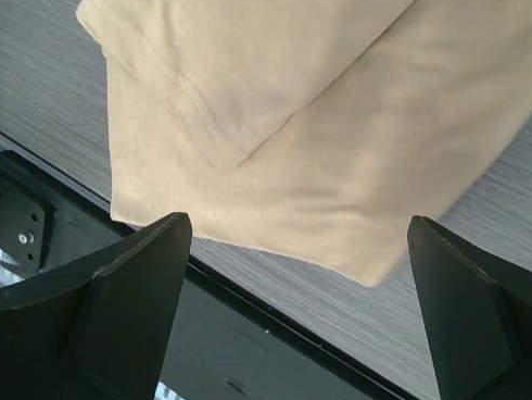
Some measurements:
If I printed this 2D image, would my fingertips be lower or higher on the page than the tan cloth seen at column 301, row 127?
lower
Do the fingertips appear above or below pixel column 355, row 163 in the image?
below
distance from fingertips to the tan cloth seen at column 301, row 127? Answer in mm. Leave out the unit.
91
